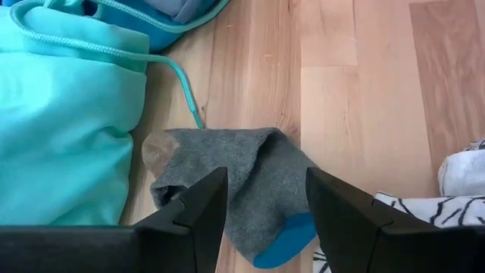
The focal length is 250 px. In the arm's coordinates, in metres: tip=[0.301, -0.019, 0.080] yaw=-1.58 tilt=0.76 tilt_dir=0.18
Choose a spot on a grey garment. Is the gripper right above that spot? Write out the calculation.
Grey garment: pixel (267, 163)
Going straight down, the gripper lands at: (275, 200)
Offset right in the image ≈ -0.005 m
Offset up in the image ≈ 0.025 m
Image right, in the arm's axes = (cos(yaw), sin(yaw)) = (cos(-1.58), sin(-1.58)) = (-0.009, -1.000)
Image up, in the arm's axes = (-sin(yaw), cos(yaw)) = (1.000, -0.009)
Move = offset right * image right + offset up * image up = -0.005 * (-0.009, -1.000) + 0.025 * (1.000, -0.009) = (0.025, 0.005) m
New position = tip + move = (0.301, -0.019) + (0.025, 0.005) = (0.326, -0.014) m
Length of the move = sqrt(0.025^2 + 0.005^2) = 0.025 m
Lined up (within 0.02 m)? 0.025 >= 0.02, so no
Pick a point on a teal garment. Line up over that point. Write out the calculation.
Teal garment: pixel (74, 59)
Going straight down, the gripper lands at: (275, 200)
Offset right in the image ≈ -0.115 m
Offset up in the image ≈ 0.078 m
Image right, in the arm's axes = (cos(yaw), sin(yaw)) = (cos(-1.58), sin(-1.58)) = (-0.009, -1.000)
Image up, in the arm's axes = (-sin(yaw), cos(yaw)) = (1.000, -0.009)
Move = offset right * image right + offset up * image up = -0.115 * (-0.009, -1.000) + 0.078 * (1.000, -0.009) = (0.079, 0.114) m
New position = tip + move = (0.301, -0.019) + (0.079, 0.114) = (0.380, 0.095) m
Length of the move = sqrt(0.079^2 + 0.114^2) = 0.139 m
Lined up to begin with (within 0.02 m)? 0.139 >= 0.02, so no
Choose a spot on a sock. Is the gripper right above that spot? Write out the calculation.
Sock: pixel (462, 170)
Going straight down, the gripper lands at: (275, 200)
Offset right in the image ≈ 0.098 m
Offset up in the image ≈ 0.008 m
Image right, in the arm's axes = (cos(yaw), sin(yaw)) = (cos(-1.58), sin(-1.58)) = (-0.009, -1.000)
Image up, in the arm's axes = (-sin(yaw), cos(yaw)) = (1.000, -0.009)
Move = offset right * image right + offset up * image up = 0.098 * (-0.009, -1.000) + 0.008 * (1.000, -0.009) = (0.007, -0.098) m
New position = tip + move = (0.301, -0.019) + (0.007, -0.098) = (0.308, -0.117) m
Length of the move = sqrt(0.007^2 + (-0.098)^2) = 0.098 m
Lined up (within 0.02 m)? 0.098 >= 0.02, so no
